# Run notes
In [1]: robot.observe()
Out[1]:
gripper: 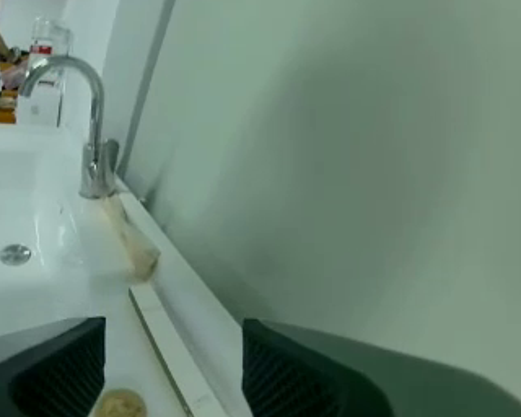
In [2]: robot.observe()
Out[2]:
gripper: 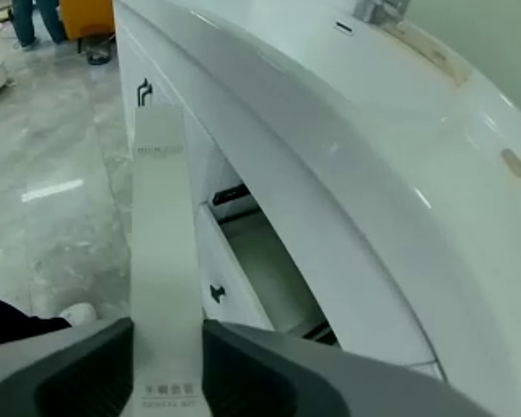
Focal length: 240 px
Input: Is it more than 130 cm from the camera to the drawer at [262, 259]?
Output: no
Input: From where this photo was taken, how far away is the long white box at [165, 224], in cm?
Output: 11.3
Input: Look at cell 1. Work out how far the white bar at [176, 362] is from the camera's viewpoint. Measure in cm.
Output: 22.3
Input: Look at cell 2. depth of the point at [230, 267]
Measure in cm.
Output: 38.6
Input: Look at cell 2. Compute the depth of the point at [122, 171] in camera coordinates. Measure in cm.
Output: 95.8
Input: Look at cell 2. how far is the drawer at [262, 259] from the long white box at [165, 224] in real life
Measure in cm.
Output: 43.9
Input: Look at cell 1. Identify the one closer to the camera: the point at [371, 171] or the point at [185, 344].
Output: point at [185, 344]
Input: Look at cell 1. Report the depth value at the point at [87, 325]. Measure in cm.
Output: 7.2
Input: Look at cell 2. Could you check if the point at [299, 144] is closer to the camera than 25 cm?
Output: yes
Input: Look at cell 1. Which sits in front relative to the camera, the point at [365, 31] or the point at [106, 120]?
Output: point at [365, 31]
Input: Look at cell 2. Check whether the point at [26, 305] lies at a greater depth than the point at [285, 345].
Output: yes
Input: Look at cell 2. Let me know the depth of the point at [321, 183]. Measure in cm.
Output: 17.6
